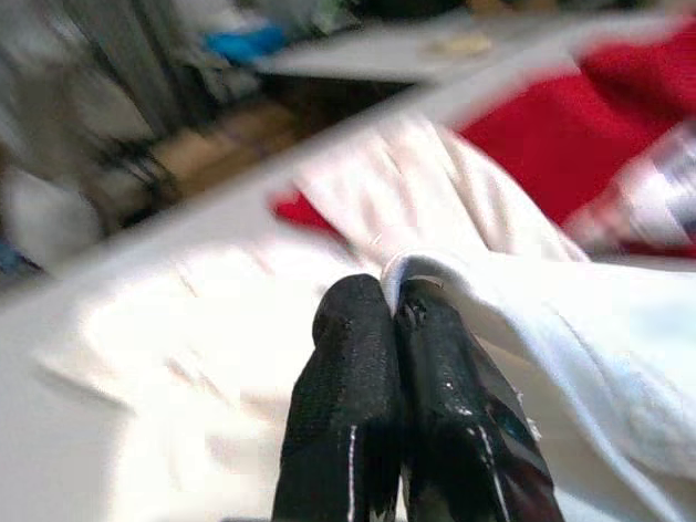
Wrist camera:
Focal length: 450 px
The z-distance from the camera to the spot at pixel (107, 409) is 32 cm.
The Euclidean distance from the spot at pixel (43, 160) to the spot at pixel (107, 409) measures 92 cm.
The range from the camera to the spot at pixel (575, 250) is 27 cm.
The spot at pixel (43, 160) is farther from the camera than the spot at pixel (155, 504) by 78 cm.
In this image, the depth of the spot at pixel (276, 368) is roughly 27 cm.
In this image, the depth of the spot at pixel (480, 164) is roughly 34 cm.
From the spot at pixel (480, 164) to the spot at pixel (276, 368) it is 21 cm.
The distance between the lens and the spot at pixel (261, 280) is 36 cm.
